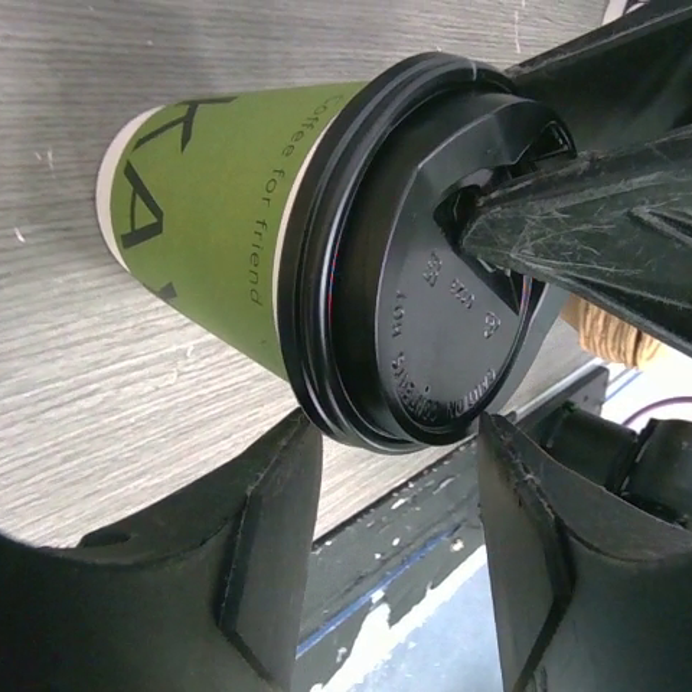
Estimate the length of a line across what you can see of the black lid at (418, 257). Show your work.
True size ≈ 8.2 cm
Endpoints: (390, 452), (448, 56)
Size in pixels = √((448 - 390)² + (452 - 56)²) = 400 px
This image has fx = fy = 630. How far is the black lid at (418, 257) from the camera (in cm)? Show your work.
Distance = focal length × true size / size in pixels = 630 × 8.2 / 400 = 12.9 cm
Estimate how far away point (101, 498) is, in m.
0.216
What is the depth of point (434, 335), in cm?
13.1
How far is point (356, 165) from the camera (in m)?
0.109
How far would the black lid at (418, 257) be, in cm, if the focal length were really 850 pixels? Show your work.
Distance = focal length × true size / size in pixels = 850 × 8.2 / 400 = 17.4 cm
